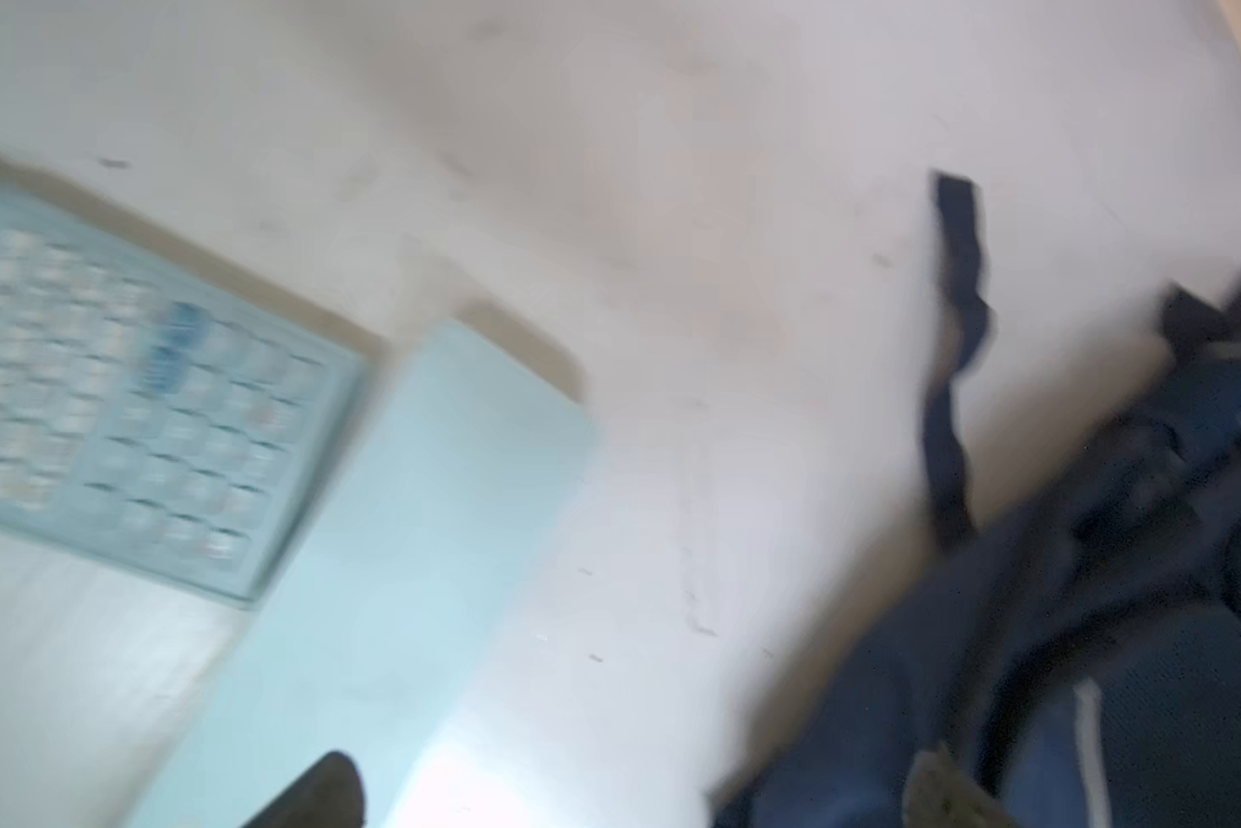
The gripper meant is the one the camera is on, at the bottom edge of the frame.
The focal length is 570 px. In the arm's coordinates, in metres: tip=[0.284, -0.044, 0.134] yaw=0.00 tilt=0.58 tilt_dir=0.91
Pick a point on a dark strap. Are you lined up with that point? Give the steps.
Dark strap: pixel (956, 193)
Going straight down, the gripper lands at: (505, 607)
Offset right in the image ≈ 0.208 m
Offset up in the image ≈ 0.168 m
Image right, in the arm's axes = (cos(yaw), sin(yaw)) = (cos(0.00), sin(0.00)) = (1.000, 0.000)
Image up, in the arm's axes = (-sin(yaw), cos(yaw)) = (0.000, 1.000)
Move = offset right × image right + offset up × image up = 0.208 × (1.000, 0.000) + 0.168 × (0.000, 1.000) = (0.208, 0.168) m
Target = tip + move = (0.284, -0.044) + (0.208, 0.168) = (0.492, 0.124) m
Distance to move = √(0.208² + 0.168²) = 0.267 m
Lined up (within 0.02 m)? 0.267 ≥ 0.02, so no
